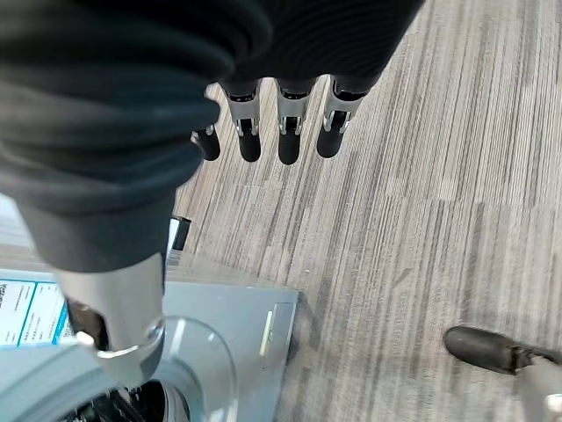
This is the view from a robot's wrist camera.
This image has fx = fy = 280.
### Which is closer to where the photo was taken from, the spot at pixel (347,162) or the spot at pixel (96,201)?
the spot at pixel (96,201)

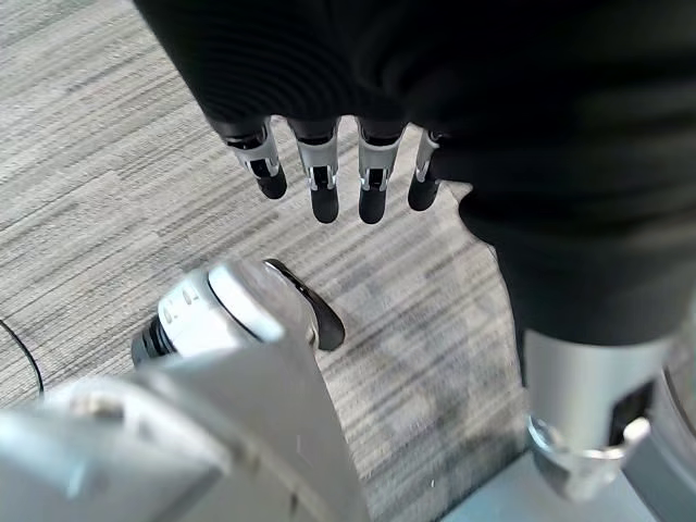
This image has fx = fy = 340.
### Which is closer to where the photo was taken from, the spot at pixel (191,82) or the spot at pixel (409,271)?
the spot at pixel (191,82)

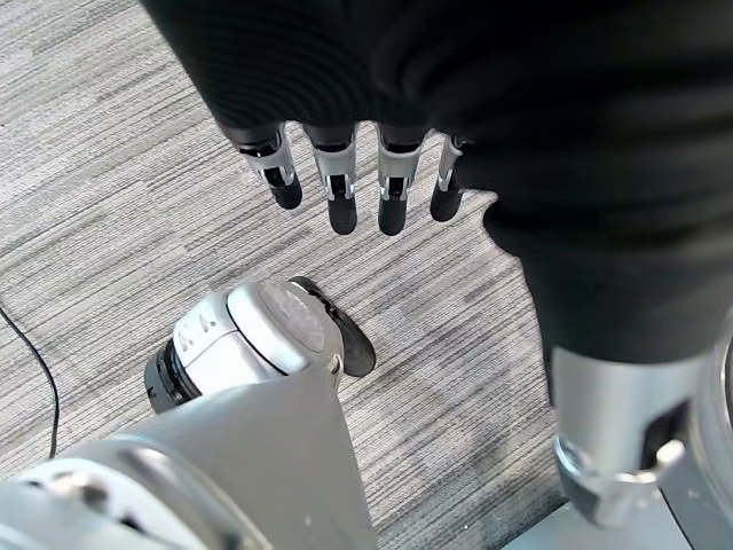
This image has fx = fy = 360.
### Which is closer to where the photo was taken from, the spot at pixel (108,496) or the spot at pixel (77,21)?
the spot at pixel (108,496)

